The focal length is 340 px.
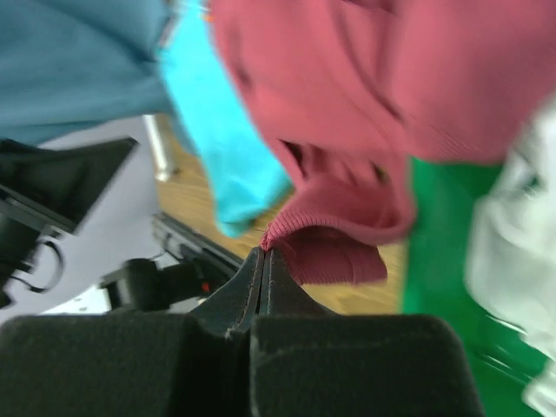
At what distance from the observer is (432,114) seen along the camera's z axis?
0.141 metres

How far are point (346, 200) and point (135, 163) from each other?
0.701 meters

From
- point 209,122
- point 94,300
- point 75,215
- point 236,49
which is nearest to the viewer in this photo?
point 236,49

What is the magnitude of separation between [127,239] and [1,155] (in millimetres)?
568

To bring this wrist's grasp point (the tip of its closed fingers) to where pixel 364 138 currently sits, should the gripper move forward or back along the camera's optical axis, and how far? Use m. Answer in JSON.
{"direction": "forward", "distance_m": 0.047}

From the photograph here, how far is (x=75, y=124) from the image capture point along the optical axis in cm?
47.0

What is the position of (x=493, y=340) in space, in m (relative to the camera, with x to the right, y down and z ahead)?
(0.127, 0.077, 0.201)

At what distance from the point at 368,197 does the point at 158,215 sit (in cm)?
71.3

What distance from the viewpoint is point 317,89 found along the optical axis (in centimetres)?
20.3

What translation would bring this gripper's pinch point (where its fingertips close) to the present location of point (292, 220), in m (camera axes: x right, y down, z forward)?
(0.011, -0.016, -0.010)

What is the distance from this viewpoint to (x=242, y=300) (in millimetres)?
89

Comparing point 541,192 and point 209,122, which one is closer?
point 541,192

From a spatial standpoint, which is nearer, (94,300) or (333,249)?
(333,249)

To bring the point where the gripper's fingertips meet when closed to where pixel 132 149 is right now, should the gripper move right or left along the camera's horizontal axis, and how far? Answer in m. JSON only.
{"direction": "left", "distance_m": 0.123}

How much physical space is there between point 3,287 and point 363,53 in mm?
347

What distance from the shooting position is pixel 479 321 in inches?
8.06

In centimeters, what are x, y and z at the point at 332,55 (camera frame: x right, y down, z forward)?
(2.8, -8.5, 18.6)

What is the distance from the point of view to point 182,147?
56.3 centimetres

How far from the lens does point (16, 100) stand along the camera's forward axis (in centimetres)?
43.9

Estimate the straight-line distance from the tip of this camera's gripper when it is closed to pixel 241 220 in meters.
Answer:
0.219

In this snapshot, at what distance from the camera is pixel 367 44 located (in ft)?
0.567

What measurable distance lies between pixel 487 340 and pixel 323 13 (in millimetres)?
211

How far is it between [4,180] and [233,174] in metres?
0.198

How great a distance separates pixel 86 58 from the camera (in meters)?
0.482

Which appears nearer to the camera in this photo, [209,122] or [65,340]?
[65,340]

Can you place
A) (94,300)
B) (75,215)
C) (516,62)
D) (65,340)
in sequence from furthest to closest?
(94,300) → (75,215) → (516,62) → (65,340)

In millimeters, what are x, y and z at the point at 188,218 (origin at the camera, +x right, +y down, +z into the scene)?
(-168, 15, 620)
